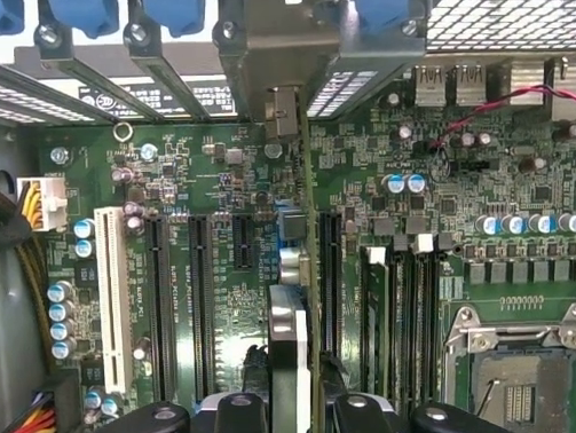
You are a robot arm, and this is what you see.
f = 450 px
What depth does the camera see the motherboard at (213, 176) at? approx. 21.2 centimetres
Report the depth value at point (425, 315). approx. 22.1 centimetres
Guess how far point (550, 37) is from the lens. approx. 16.3 centimetres
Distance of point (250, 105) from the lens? approx. 16.8 centimetres
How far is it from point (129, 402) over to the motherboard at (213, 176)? approx. 11.8 centimetres
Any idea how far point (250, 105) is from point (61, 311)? approx. 13.1 centimetres
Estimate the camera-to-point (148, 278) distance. approx. 21.3 centimetres
